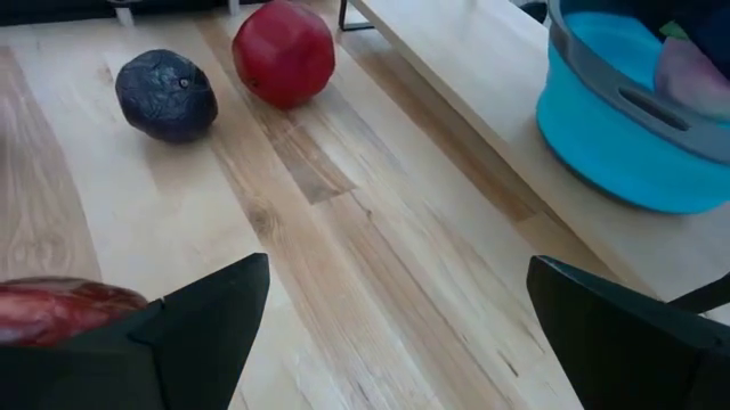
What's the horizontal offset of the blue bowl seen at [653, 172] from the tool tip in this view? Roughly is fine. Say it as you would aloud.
Right by fifteen centimetres.

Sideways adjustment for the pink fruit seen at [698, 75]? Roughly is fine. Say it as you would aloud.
Right by seventeen centimetres.

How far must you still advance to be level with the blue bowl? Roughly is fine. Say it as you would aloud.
Eleven centimetres.

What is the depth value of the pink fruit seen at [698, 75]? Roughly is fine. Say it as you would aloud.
Twenty centimetres.

